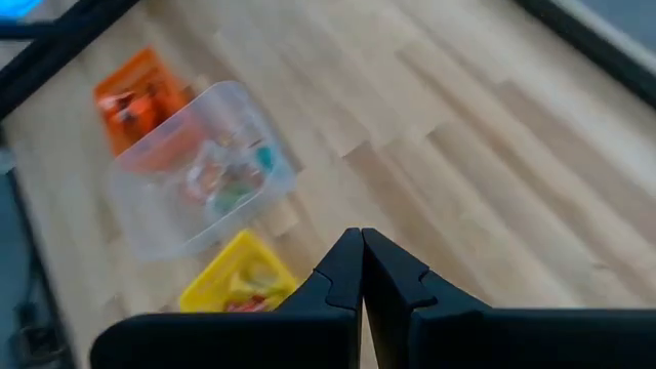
Q1. Pixel (105,299) from pixel (111,282), distance (centimetres)?
A1. 2.4cm.

Q2. Depth-wise, pixel (625,96) or pixel (316,32): which comes first?
[a] pixel (625,96)
[b] pixel (316,32)
A2. [a] pixel (625,96)

Q3. Which lies at a shorter distance from the camera: pixel (479,216) or pixel (186,169)?
[a] pixel (186,169)
[b] pixel (479,216)
A3. [b] pixel (479,216)

Q4. How far does pixel (186,169) sit from pixel (94,280)?
[a] 20.3cm
[b] 49.1cm
[c] 31.6cm
[d] 13.0cm
A4. [a] 20.3cm

Q5. Q: distance between pixel (479,216) and pixel (625,96)?
[a] 9.7cm
[b] 38.4cm
[c] 4.8cm
[d] 19.3cm
A5. [d] 19.3cm

Q6. For this image, determine the depth of pixel (94,280).
[a] 31.6cm
[b] 46.4cm
A6. [b] 46.4cm

